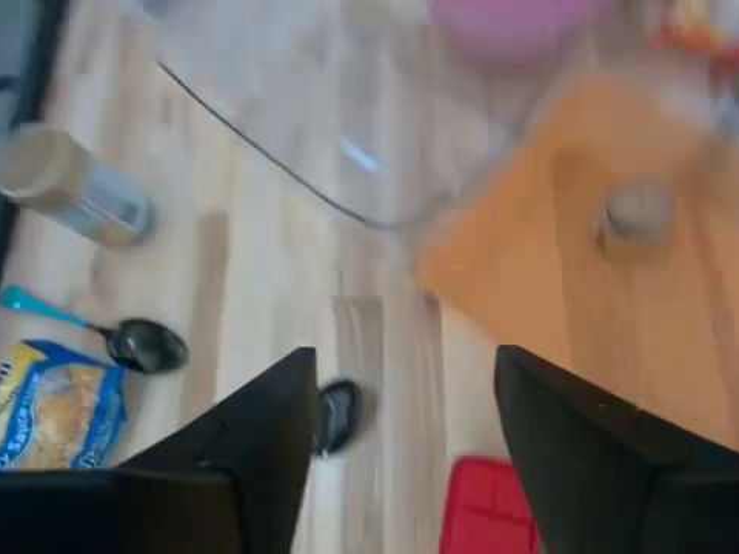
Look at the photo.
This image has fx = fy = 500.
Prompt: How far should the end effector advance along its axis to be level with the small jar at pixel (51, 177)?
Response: approx. 24.8 centimetres

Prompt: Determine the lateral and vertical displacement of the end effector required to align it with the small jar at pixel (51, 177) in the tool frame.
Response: 22.9 centimetres to the left, then 0.7 centimetres up

